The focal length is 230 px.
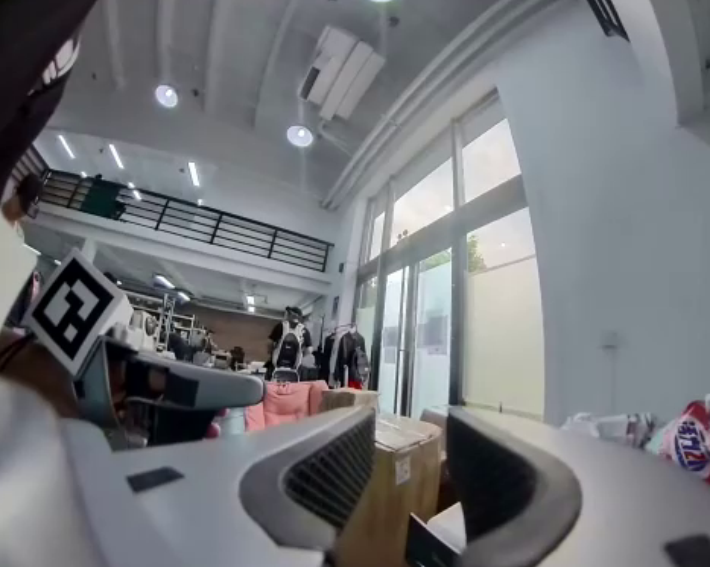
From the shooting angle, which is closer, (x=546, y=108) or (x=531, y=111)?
(x=546, y=108)

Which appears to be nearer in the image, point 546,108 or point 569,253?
point 569,253

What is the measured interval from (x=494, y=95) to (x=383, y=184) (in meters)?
2.776

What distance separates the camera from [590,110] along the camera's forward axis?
0.828m

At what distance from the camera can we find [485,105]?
235.4 cm

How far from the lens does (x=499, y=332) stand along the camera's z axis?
1.610 metres

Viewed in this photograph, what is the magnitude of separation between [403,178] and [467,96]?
182.6 centimetres

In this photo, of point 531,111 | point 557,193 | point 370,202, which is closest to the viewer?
point 557,193

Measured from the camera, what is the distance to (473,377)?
1.732m

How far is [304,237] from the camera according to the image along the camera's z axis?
5.436 m

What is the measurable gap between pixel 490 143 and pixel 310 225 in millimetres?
4283

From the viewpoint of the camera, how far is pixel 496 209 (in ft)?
6.265

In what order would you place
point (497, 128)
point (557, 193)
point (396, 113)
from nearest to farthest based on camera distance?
1. point (557, 193)
2. point (497, 128)
3. point (396, 113)

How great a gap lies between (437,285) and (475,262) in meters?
0.561

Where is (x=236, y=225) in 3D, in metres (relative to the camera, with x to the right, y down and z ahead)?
(-2.499, -1.187, 4.680)

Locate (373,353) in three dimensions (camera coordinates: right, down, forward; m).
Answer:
(0.248, 1.036, 3.307)

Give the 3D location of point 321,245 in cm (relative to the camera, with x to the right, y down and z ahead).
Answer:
(-82.1, -91.7, 562.8)

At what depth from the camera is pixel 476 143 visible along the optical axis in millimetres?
2403

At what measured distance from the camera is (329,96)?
342.7cm

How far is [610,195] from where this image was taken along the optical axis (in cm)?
74.5

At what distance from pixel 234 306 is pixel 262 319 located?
0.884 metres

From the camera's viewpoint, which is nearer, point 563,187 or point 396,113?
point 563,187

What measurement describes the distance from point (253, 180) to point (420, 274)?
4.455m
